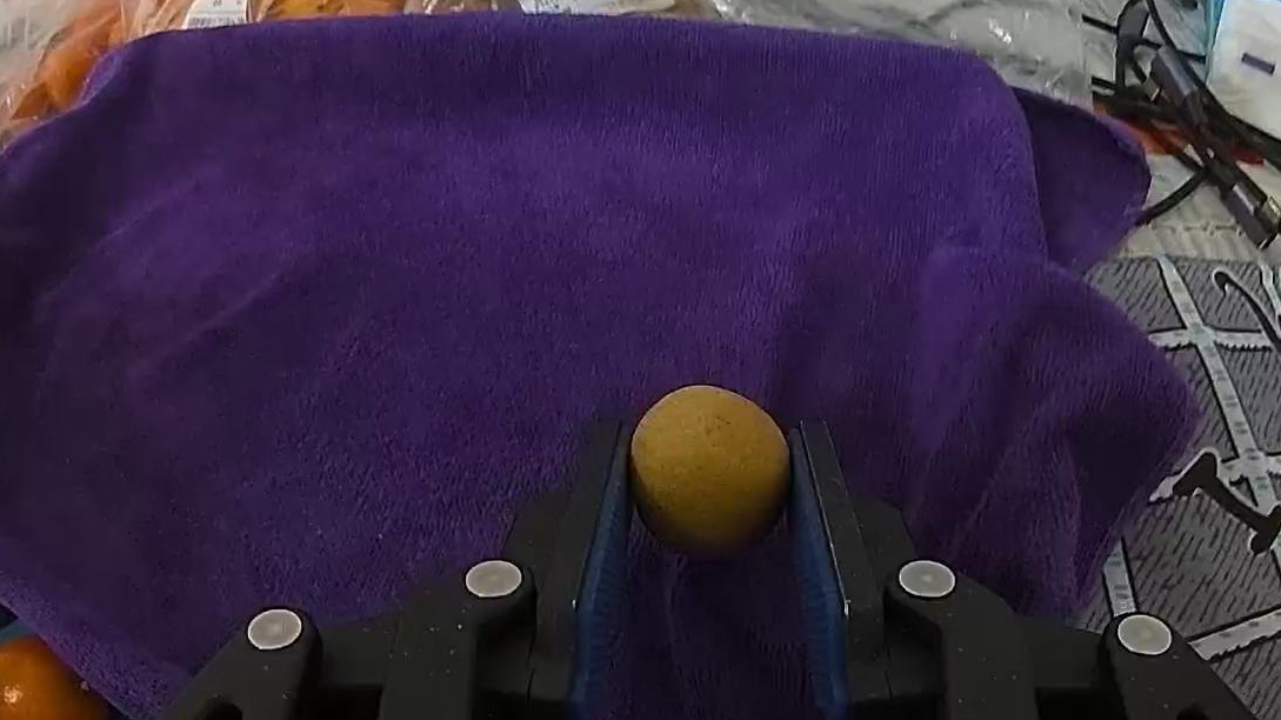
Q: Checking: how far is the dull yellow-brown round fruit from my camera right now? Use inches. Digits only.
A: 4.0
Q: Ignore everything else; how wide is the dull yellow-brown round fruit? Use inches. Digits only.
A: 0.9
